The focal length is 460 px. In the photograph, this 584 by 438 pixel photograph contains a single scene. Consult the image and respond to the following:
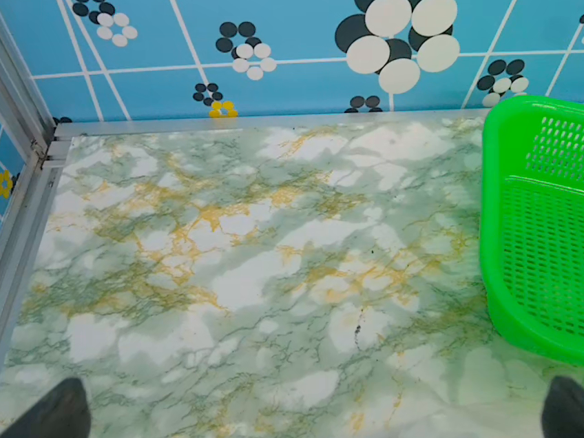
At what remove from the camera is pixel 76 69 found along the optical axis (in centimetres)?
54.6

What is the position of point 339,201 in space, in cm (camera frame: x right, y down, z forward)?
(5.6, -2.3, 53.0)

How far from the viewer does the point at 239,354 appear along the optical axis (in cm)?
44.9

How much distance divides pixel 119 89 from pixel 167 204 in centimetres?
16.2

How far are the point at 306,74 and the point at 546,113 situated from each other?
0.922 ft

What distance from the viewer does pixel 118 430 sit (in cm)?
42.0

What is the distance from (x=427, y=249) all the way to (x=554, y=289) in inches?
5.02

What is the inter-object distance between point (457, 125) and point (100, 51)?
452 mm

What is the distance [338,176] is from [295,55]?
0.149 meters

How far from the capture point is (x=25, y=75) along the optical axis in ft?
1.786

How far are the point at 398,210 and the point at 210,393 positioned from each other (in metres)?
0.259

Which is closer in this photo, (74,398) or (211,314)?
(74,398)

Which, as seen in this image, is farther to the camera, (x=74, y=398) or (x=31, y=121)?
(x=31, y=121)

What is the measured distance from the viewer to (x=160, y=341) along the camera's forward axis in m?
0.455

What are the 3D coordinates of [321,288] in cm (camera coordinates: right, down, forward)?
(3.3, 6.0, 48.0)

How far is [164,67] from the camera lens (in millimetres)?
552

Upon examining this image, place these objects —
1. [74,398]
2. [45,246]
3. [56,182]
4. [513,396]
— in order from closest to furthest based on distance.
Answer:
1. [74,398]
2. [513,396]
3. [45,246]
4. [56,182]

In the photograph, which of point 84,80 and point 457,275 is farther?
point 84,80

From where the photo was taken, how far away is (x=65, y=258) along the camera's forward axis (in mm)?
496

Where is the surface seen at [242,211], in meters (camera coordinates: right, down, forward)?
(-0.053, -0.013, 0.525)

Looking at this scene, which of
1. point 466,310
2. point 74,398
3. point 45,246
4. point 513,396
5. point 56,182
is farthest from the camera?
point 56,182

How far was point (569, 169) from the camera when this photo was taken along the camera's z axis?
520 millimetres

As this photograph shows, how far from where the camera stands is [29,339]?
1.499 feet
